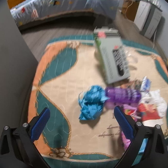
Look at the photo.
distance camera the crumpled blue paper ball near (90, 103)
The camera is separated from the crumpled blue paper ball near (90, 103) by 14.7 centimeters.
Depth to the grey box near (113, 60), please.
The grey box near (113, 60) lies at roughly 16.6 centimeters from the camera.
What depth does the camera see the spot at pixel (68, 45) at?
The distance from the camera to the spot at pixel (68, 45) is 22.8 centimeters.
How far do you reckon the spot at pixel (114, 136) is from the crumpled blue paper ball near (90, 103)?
In the real scene, the spot at pixel (114, 136) and the crumpled blue paper ball near (90, 103) are separated by 9.4 centimeters, point to point.
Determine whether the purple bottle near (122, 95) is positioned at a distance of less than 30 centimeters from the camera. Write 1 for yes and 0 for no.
1
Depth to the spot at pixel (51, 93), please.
The spot at pixel (51, 93) lies at roughly 17.3 centimeters from the camera.
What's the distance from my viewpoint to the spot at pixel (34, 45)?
Relative to the camera, the spot at pixel (34, 45) sits at a depth of 61.0 centimeters.
